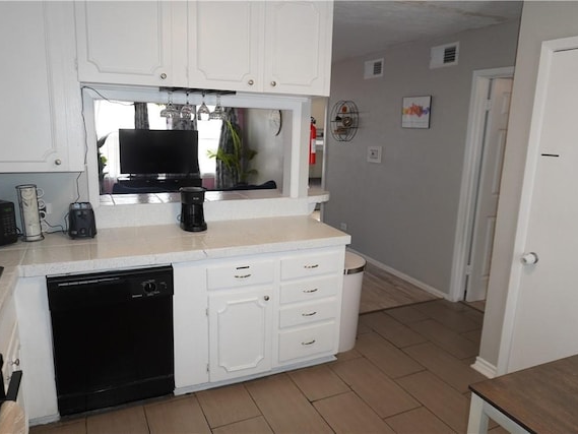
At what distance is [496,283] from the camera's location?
272 centimetres

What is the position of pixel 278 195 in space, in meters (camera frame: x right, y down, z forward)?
(-0.08, -0.16, 3.11)

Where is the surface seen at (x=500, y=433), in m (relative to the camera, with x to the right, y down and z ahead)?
(1.13, 1.16, 2.24)

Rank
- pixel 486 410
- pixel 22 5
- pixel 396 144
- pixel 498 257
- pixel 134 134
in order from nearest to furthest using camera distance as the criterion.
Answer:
1. pixel 486 410
2. pixel 22 5
3. pixel 498 257
4. pixel 134 134
5. pixel 396 144

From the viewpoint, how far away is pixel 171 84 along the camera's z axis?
228cm

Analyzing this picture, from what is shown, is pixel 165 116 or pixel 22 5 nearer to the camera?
pixel 22 5

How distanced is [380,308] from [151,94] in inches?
102

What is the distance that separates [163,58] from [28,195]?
1.05 metres

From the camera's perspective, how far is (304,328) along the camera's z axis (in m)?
2.64

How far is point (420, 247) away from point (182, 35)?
3.09 metres

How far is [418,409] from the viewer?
2405mm

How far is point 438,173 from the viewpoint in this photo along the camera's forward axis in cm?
399

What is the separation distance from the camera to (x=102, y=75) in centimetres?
213

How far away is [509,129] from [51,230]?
2.83 meters

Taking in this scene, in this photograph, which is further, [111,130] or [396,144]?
[396,144]

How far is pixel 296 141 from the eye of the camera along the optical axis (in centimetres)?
299

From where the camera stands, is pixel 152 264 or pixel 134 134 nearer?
pixel 152 264

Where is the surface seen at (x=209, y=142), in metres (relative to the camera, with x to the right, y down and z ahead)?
(-0.69, -0.64, 3.57)

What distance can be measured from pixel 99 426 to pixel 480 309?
321cm

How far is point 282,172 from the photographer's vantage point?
125 inches

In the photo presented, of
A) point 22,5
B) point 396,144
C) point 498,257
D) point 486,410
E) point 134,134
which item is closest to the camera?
point 486,410

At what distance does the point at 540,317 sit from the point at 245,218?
192cm

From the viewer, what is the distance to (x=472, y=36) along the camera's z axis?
11.7 feet
